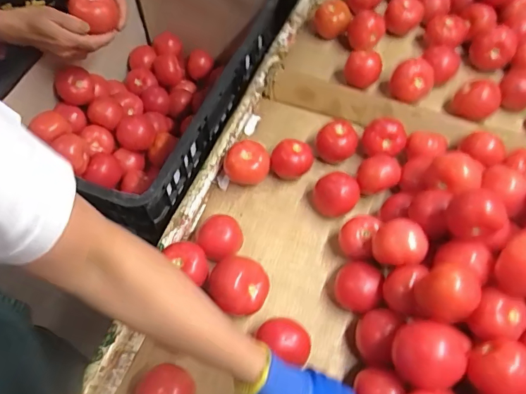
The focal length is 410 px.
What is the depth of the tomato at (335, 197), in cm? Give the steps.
Opposite edges: (311, 195), (360, 195)
Actual size ≈ 7.3 cm
Apparent size = 360 - 311 = 49 px
Depth = focal length * actual size / apparent size = 410 * 7.3 / 49 = 61.1 cm
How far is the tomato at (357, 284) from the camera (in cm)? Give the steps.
Opposite edges: (357, 260), (357, 314)
Actual size ≈ 7.1 cm
Apparent size = 314 - 260 = 54 px
Depth = focal length * actual size / apparent size = 410 * 7.1 / 54 = 53.9 cm
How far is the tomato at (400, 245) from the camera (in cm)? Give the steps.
Opposite edges: (371, 242), (429, 242)
Actual size ≈ 7.3 cm
Apparent size = 429 - 371 = 58 px
Depth = focal length * actual size / apparent size = 410 * 7.3 / 58 = 51.6 cm
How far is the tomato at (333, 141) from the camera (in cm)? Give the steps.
Opposite edges: (336, 119), (336, 164)
Actual size ≈ 7.0 cm
Apparent size = 164 - 119 = 45 px
Depth = focal length * actual size / apparent size = 410 * 7.0 / 45 = 63.8 cm
